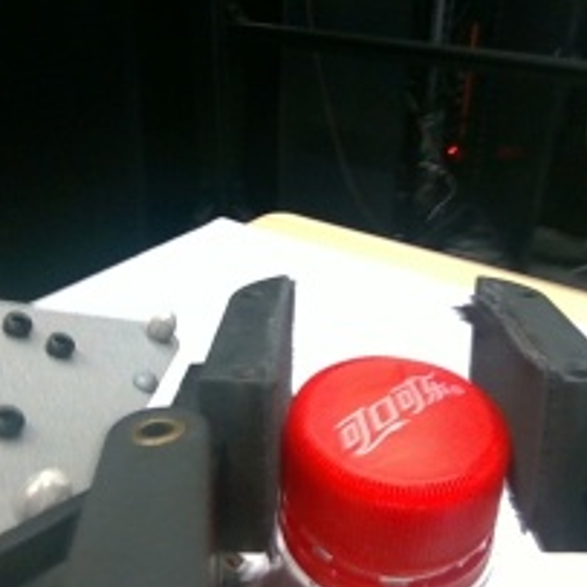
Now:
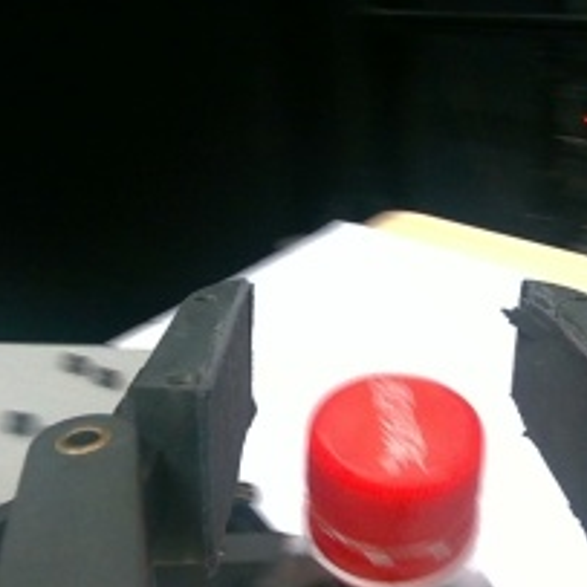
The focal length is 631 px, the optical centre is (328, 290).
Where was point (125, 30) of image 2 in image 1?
out of view
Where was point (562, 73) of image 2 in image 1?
[425, 103]
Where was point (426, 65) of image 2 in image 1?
[301, 80]
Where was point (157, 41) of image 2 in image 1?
[19, 24]
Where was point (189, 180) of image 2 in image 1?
[48, 177]
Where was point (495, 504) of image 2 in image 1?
hidden
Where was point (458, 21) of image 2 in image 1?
[335, 40]
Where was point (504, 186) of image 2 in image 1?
[372, 204]
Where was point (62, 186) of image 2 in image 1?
out of view
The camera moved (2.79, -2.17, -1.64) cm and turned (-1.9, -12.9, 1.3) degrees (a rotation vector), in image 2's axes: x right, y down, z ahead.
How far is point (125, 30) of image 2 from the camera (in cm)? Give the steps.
Same point in image 1: out of view, so can't triangulate
Depth ≈ 108.4 cm
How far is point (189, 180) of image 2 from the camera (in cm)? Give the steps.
Same point in image 1: (48, 177)
Lens distortion: small
Corrected for the turn = (48, 177) rotated by (1.9, 12.9, -1.3) degrees = (201, 168)
Disparity in x = 201 − 189 = 12 px
Pixels from centre = 201 − 328 = -127 px
Depth = (focal length × move right − pixels from centre × move ahead) ÷ disparity = (631 × 2.79 − (-127) × (-1.64)) ÷ 12 = (1760.49 − 208.28) ÷ 12 = 1552.21 ÷ 12 = 129.4 cm
